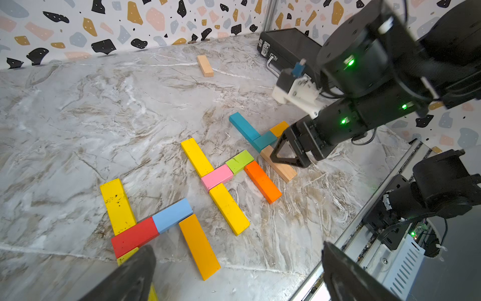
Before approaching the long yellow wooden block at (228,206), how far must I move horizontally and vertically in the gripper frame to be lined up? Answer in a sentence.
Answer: To center the long yellow wooden block at (228,206) on the tool axis, the gripper moves 1.7 cm to the left and 12.6 cm down.
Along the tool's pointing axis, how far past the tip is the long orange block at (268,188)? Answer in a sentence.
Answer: The along-axis distance from the fingertips to the long orange block at (268,188) works out to 21.5 cm.
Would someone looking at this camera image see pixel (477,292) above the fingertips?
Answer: No.
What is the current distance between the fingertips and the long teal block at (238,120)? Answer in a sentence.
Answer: The long teal block at (238,120) lies roughly 35.7 cm from the fingertips.
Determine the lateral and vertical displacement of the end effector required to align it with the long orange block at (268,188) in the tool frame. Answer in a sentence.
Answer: In the end effector's frame, pointing the fingers straight at the long orange block at (268,188) calls for a shift of 6.2 cm to the right and 12.1 cm down.
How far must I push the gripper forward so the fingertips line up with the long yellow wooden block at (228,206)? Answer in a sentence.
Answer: To be level with the long yellow wooden block at (228,206), the gripper must still advance 17.3 cm.
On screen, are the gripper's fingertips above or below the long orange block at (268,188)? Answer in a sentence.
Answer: In the picture, the gripper's fingertips are below the long orange block at (268,188).
